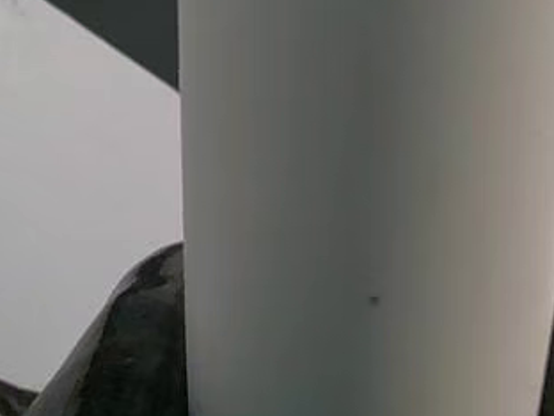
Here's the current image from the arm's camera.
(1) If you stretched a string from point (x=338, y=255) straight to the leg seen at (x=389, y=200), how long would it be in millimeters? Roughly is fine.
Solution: Roughly 6 mm
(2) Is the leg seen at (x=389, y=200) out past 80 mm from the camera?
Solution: No
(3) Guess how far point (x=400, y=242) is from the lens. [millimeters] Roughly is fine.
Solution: Roughly 54 mm
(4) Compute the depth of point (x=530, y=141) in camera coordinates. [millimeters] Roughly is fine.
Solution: Roughly 55 mm
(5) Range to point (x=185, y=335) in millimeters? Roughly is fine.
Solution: Roughly 65 mm
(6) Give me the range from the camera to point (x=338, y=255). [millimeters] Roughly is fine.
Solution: Roughly 54 mm
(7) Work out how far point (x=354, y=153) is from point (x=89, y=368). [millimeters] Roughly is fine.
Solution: Roughly 30 mm
